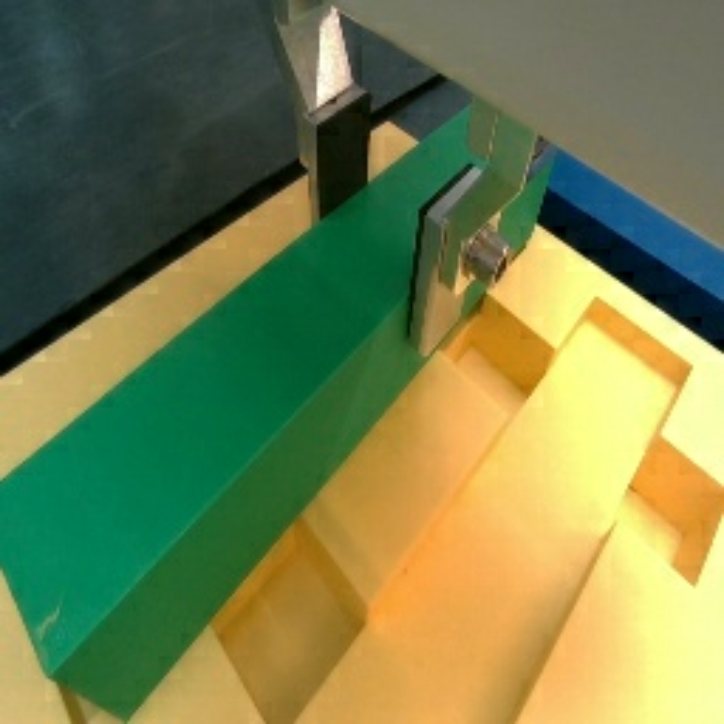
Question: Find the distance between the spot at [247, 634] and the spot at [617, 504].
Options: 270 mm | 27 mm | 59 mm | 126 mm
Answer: 126 mm

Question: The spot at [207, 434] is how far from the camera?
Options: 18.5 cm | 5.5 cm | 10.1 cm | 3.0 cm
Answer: 10.1 cm

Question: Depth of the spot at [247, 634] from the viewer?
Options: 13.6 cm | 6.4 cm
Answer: 13.6 cm

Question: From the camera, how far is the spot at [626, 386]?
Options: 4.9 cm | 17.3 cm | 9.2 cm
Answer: 17.3 cm

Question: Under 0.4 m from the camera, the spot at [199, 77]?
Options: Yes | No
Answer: Yes

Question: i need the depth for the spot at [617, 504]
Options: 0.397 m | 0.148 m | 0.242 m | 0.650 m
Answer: 0.148 m

